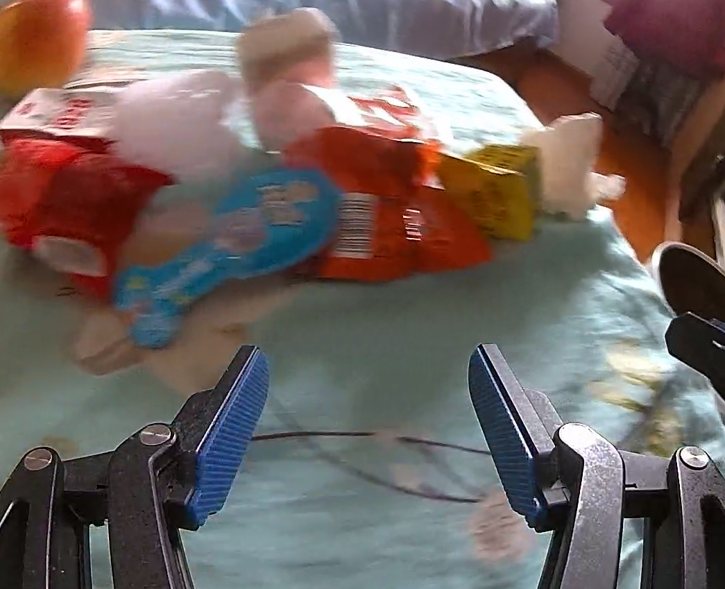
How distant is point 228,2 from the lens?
0.399 metres

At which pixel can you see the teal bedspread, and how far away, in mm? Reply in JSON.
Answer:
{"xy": [358, 517], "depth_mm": 132}

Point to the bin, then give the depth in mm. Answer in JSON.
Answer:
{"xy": [708, 295], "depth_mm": 348}

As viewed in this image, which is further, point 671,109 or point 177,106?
point 671,109

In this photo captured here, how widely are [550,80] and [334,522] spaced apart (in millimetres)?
2395

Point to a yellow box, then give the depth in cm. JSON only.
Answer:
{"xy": [497, 198], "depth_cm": 19.4}

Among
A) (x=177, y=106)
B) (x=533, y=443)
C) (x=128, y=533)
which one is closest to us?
(x=128, y=533)

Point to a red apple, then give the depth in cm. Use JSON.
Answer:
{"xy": [35, 35], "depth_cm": 18.1}

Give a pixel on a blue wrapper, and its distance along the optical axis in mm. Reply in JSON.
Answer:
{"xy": [233, 246], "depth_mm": 166}

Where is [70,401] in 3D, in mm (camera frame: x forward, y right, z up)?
(128, -107, -43)

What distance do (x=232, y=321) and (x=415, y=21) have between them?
77.2cm

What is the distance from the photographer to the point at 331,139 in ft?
0.592

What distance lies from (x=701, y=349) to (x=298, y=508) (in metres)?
0.161

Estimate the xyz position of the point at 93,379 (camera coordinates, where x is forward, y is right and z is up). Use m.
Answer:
(0.136, -0.100, -0.035)

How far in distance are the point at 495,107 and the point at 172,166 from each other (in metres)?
0.297

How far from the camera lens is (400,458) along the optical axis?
0.486 feet

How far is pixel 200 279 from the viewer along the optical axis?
0.163 metres

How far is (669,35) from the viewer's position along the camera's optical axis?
4.459 feet

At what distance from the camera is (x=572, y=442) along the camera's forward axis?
7.5cm

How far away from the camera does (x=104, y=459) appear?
0.244 ft

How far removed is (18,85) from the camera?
200mm

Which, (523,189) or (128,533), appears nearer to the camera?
(128,533)
